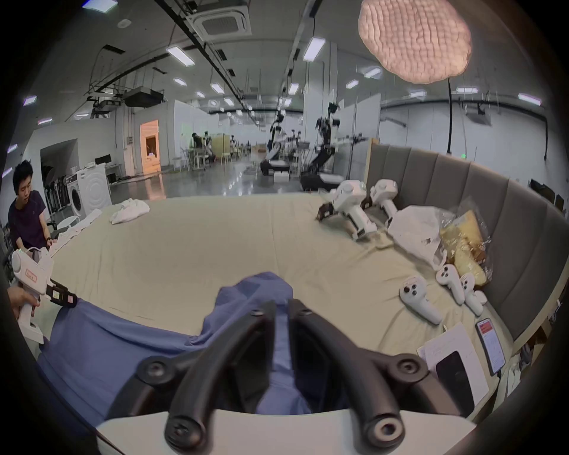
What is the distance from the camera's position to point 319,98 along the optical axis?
450.9 centimetres

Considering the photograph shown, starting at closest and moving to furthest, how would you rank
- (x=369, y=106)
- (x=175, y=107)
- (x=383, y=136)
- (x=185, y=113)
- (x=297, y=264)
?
(x=297, y=264), (x=369, y=106), (x=175, y=107), (x=185, y=113), (x=383, y=136)

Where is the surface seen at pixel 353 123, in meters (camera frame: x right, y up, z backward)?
(1.355, 2.039, -2.718)

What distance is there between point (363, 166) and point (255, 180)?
7.289ft

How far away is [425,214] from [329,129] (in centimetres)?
219.6

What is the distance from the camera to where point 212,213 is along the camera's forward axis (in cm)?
68.7

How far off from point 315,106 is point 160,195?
526.1cm

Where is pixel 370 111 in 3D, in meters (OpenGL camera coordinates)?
(1.384, 1.874, -2.056)

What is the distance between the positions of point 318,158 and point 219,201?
2.068 m

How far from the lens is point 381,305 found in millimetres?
294

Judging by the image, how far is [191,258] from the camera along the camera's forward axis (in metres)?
0.411

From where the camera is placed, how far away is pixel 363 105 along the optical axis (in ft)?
7.406

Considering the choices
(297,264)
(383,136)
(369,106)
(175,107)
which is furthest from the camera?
(383,136)

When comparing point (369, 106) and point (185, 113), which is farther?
point (185, 113)

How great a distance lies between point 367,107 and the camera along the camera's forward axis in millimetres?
2133

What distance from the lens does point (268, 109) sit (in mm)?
5948

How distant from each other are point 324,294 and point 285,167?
3.732 m

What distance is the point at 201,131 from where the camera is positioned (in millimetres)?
5818

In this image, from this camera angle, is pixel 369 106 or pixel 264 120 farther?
pixel 264 120

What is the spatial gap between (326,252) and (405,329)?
0.293 m

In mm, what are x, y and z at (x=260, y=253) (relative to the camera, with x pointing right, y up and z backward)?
(-68, -70, -452)

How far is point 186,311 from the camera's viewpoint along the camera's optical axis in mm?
266

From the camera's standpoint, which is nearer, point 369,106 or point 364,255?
point 364,255
